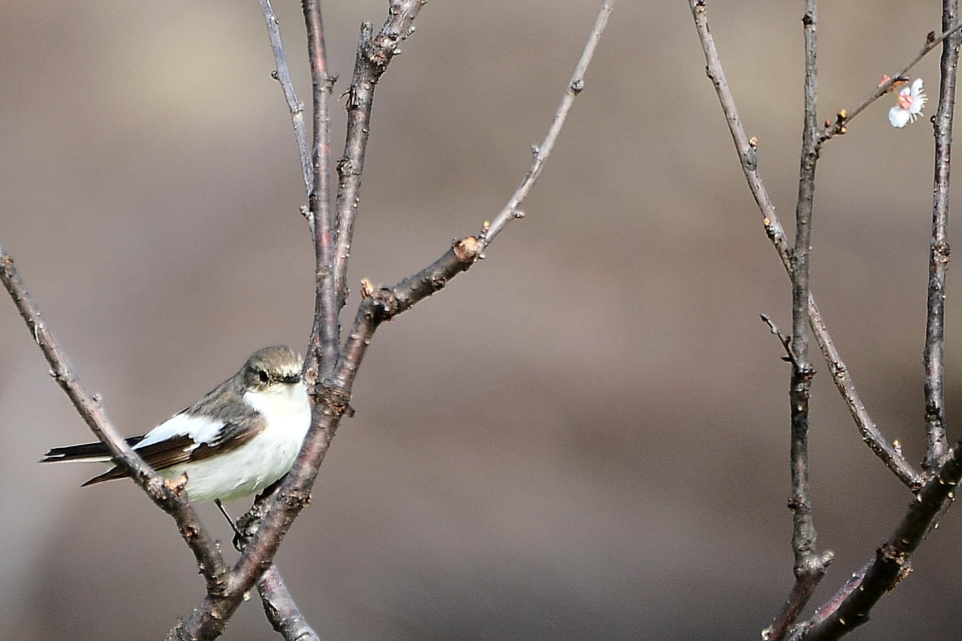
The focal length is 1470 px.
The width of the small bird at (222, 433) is 4.4 cm.
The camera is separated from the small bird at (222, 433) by 60.1 cm.
